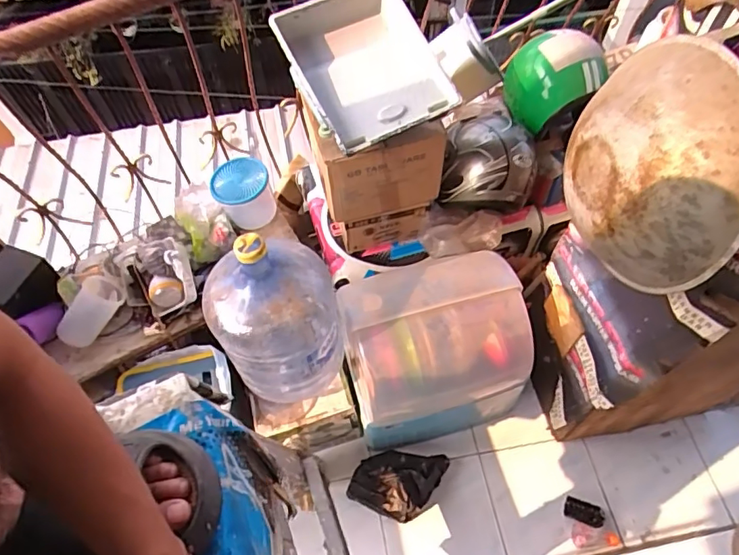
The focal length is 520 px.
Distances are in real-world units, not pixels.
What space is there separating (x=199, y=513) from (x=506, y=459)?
1160mm

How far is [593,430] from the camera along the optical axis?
1.415 m

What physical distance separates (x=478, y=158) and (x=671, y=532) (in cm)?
106.3

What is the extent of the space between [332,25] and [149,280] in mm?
703

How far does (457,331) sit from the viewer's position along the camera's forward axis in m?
1.250

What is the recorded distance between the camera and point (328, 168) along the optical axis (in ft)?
3.688

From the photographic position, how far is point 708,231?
0.608 m

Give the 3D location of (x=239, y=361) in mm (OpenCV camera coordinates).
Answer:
(-271, 176, 1085)

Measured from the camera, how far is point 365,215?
1278 mm

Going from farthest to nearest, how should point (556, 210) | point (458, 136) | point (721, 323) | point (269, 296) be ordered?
point (556, 210) → point (458, 136) → point (269, 296) → point (721, 323)

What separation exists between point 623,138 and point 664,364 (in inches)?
18.20

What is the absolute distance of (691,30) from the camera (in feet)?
2.210

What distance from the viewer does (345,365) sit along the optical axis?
129.4 centimetres

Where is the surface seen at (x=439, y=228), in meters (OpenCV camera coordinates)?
(0.181, -0.126, 1.339)

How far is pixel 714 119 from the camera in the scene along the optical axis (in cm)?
57.3

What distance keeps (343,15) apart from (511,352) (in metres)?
0.837

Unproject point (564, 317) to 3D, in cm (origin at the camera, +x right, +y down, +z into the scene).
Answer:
(45.9, 9.3, 122.2)

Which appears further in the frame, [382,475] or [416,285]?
[382,475]

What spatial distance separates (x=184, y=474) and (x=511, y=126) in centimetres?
105.8

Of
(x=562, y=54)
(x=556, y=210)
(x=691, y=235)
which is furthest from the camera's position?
(x=556, y=210)

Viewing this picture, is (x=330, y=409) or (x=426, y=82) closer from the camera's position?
(x=426, y=82)

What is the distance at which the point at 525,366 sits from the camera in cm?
124.4

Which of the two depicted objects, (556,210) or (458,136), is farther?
(556,210)
